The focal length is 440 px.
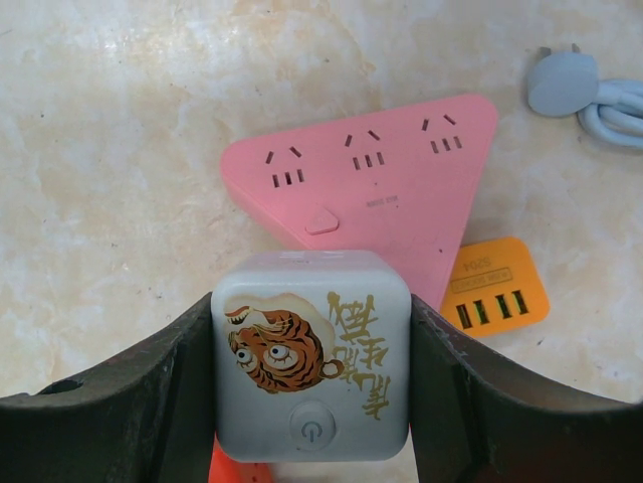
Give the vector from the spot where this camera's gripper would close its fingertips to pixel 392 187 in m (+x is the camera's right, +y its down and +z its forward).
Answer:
(0.037, -0.048, 0.067)

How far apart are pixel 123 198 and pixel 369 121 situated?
14.7 cm

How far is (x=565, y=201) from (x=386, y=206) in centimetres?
13.4

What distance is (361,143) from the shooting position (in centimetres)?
22.3

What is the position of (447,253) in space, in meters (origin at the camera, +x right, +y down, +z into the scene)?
(0.060, 0.005, 0.205)

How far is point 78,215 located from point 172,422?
0.655 feet

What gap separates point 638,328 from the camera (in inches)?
10.85

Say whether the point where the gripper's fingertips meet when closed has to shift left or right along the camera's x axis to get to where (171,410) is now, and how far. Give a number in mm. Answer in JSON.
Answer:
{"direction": "left", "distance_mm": 30}

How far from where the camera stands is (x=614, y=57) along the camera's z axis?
26.8 cm

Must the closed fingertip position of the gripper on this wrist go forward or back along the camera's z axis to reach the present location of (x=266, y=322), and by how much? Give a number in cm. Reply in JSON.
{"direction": "back", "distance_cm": 3.0}

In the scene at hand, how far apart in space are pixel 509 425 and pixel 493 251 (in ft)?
0.610

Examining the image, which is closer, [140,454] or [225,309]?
[140,454]

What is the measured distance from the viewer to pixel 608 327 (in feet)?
0.900

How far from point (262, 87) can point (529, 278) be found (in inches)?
7.27

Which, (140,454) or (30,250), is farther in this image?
(30,250)

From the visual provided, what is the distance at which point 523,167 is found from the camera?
10.51 inches

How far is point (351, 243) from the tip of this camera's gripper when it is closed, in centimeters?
6.4

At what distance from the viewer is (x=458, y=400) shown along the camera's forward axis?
3.46 inches

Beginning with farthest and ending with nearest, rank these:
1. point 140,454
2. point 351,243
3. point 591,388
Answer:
1. point 591,388
2. point 351,243
3. point 140,454

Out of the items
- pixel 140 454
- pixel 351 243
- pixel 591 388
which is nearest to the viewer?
pixel 140 454

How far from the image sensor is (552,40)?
265mm

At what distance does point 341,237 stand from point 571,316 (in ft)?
0.558

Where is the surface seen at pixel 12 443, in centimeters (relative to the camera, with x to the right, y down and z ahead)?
(-3.4, 2.2, 4.7)

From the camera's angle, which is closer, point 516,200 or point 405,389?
point 405,389

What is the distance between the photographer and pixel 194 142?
0.834 feet

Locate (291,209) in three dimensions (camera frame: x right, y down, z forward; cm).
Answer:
(-1.4, -1.5, 21.4)

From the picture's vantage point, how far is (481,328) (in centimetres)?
22.5
